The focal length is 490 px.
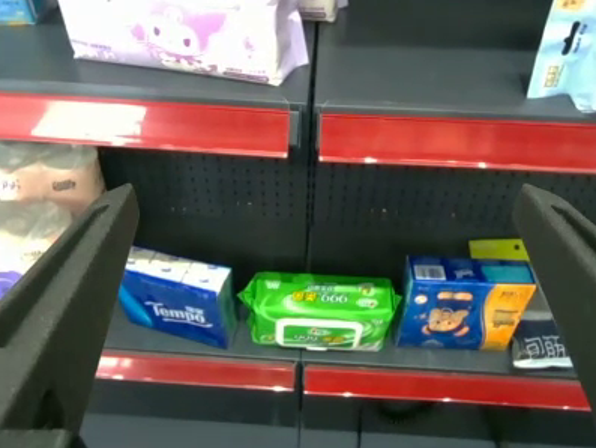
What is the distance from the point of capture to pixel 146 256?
617 millimetres

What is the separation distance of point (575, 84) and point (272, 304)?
40.2 centimetres

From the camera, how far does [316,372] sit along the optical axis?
666mm

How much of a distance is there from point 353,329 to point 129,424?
1.843 feet

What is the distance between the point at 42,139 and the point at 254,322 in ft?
1.15

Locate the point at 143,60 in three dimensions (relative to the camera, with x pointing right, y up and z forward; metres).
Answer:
(-0.135, 0.142, 0.429)

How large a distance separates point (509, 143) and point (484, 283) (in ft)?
0.85

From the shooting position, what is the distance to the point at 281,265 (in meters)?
0.85

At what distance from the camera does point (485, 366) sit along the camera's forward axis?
67.6cm

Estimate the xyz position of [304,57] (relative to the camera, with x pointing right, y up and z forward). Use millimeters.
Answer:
(5, 149, 447)

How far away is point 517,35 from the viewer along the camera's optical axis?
0.52 m

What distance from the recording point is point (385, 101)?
0.40 metres

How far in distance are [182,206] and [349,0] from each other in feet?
1.35

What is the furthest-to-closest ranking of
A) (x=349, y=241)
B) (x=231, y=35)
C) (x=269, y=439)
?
1. (x=269, y=439)
2. (x=349, y=241)
3. (x=231, y=35)

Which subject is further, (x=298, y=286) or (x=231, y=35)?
(x=298, y=286)

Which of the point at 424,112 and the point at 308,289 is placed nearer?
the point at 424,112

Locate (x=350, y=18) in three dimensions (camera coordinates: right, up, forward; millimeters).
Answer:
(57, 223, 540)

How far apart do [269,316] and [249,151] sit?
10.98 inches

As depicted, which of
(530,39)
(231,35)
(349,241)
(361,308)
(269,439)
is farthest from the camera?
(269,439)

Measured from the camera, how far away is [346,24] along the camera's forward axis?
527 millimetres

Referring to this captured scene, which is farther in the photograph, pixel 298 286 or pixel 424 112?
pixel 298 286

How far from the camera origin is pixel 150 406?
3.190 ft

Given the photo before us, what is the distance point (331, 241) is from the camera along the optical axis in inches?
32.60
